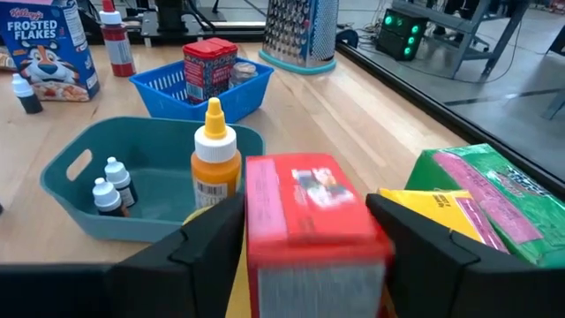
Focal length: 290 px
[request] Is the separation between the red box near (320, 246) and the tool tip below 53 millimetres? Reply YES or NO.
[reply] YES.
